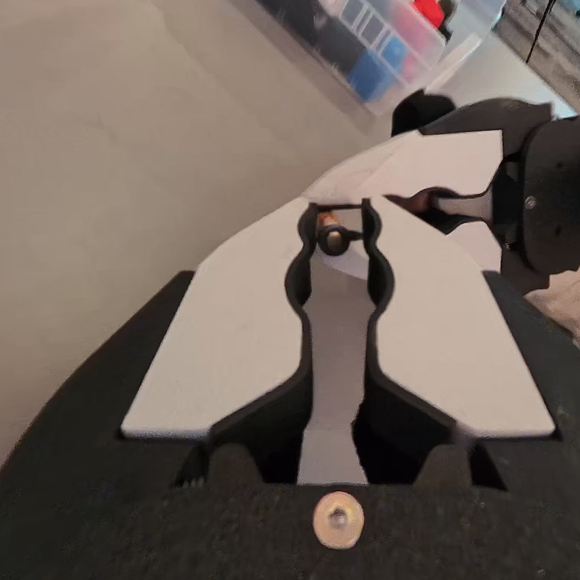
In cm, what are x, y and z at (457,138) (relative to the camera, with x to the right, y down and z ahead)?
(6.9, -6.3, 15.6)

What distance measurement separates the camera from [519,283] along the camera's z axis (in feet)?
0.602

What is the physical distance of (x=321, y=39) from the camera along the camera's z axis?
349 mm

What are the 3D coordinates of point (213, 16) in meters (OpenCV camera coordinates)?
(-0.065, -0.234, 0.333)

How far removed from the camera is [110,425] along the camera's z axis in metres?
0.071

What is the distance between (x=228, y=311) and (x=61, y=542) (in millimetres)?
41

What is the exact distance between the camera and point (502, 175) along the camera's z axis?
175 mm

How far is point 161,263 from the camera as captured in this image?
0.813 ft

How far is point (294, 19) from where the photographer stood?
0.353 meters

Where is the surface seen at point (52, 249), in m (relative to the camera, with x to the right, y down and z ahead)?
(-0.120, -0.023, 0.229)

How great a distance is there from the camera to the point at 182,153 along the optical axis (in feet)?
0.909

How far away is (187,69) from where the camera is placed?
30.2cm

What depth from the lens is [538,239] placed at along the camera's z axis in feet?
0.578

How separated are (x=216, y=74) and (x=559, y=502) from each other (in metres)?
0.339

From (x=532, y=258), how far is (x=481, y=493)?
15.8cm
